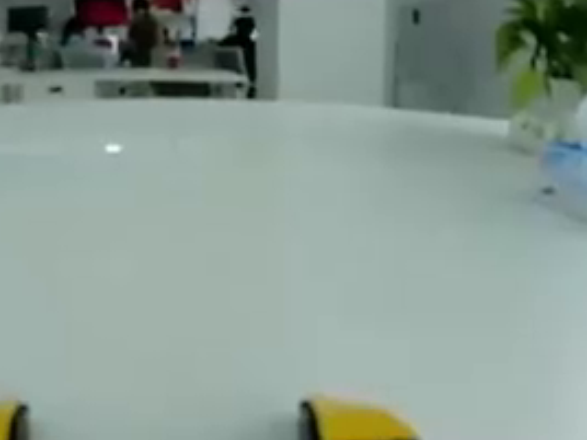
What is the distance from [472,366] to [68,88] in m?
2.464

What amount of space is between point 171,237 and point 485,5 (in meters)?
2.826

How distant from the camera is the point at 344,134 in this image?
671mm

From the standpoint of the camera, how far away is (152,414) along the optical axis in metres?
0.129

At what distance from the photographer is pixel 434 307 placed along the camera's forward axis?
0.214 meters

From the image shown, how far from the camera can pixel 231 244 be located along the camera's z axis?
26.2 centimetres

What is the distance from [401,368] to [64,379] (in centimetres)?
12.2

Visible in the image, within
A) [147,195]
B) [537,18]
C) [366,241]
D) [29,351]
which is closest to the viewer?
[29,351]

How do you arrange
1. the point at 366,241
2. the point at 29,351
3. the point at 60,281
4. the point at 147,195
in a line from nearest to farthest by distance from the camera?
1. the point at 29,351
2. the point at 60,281
3. the point at 366,241
4. the point at 147,195

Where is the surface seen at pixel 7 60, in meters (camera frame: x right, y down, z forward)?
(-2.900, -1.712, 3.905)

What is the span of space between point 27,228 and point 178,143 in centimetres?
29.0

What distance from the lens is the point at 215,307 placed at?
0.639 ft

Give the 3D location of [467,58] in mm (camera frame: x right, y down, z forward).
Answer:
(1153, -976, 2642)

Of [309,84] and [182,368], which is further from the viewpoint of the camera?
[309,84]

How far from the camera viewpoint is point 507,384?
0.160 m

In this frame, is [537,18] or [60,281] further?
[537,18]

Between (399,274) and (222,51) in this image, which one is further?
(222,51)

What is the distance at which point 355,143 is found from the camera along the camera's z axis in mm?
603

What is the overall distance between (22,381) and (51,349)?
0.021 metres

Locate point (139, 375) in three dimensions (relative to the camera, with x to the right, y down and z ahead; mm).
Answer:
(-51, 54, 145)

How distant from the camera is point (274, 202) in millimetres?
340

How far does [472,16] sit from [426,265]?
2.835 metres

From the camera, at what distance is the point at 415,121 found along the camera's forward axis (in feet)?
3.022
